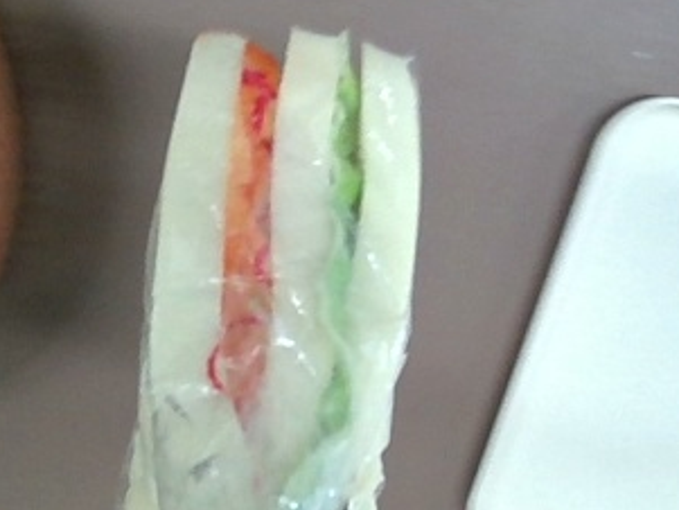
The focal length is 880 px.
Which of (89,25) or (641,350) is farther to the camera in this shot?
(641,350)

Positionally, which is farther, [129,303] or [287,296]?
[129,303]

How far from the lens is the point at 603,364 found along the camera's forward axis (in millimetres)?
454

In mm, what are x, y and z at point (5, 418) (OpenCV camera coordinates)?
(-178, 87, 482)

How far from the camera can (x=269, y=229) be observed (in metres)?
0.137

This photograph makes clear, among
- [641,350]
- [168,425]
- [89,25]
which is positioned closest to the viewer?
[168,425]

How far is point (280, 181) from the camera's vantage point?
140mm

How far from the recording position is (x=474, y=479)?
47.9 cm

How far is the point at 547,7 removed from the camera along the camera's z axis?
0.411m

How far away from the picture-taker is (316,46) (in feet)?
0.508

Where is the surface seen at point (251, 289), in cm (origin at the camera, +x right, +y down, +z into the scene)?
(-1.3, 0.5, 13.3)

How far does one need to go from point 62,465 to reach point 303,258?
398 mm

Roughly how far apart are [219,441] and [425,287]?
33.1 cm

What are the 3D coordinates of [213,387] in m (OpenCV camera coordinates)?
(-0.018, 0.019, 0.129)

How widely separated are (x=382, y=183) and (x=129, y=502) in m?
0.065

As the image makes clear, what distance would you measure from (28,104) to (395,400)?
9.41 inches

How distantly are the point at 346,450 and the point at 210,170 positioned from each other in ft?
0.160

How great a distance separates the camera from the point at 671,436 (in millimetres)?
463

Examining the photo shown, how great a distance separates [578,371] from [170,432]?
363 mm

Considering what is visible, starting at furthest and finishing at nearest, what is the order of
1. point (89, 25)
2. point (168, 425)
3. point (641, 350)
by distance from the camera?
point (641, 350) → point (89, 25) → point (168, 425)

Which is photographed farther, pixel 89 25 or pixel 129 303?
pixel 129 303

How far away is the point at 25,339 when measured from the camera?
469 mm

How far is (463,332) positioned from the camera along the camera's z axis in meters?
0.457
